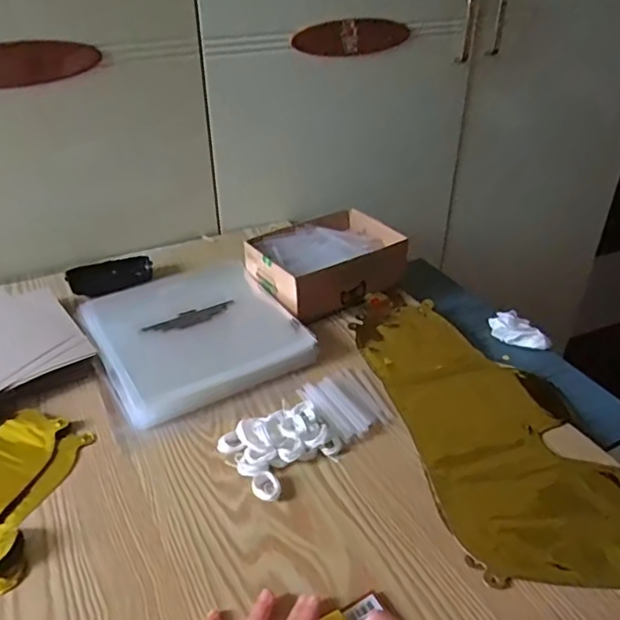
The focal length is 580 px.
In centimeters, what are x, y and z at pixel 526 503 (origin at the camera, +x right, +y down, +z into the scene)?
(19.0, 17.0, 50.6)

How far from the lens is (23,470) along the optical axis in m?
0.529

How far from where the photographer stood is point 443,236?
118.1cm

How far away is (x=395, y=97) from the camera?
1002 mm

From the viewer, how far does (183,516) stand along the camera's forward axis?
495 millimetres

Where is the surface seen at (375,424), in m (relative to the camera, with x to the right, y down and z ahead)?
(0.066, 0.115, 0.579)

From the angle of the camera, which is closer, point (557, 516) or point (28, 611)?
point (28, 611)

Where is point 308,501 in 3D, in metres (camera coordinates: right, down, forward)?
(-0.002, 0.169, 0.507)

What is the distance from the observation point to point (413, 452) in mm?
554

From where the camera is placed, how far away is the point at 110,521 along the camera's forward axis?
0.490 meters

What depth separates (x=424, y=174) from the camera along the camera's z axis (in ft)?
3.677

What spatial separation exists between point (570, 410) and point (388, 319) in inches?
9.28

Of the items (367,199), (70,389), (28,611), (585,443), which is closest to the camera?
(28,611)

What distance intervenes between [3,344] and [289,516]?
1.285ft

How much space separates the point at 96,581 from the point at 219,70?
0.729 meters

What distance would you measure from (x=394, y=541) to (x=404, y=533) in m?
0.012

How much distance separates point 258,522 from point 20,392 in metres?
0.312

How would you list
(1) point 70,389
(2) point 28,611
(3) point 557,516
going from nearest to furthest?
(2) point 28,611
(3) point 557,516
(1) point 70,389

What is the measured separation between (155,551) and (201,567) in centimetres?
4.2

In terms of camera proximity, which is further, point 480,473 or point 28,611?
point 480,473

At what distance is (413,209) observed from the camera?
44.99 inches

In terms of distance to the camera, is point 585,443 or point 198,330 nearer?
point 585,443

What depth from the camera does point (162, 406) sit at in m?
0.603
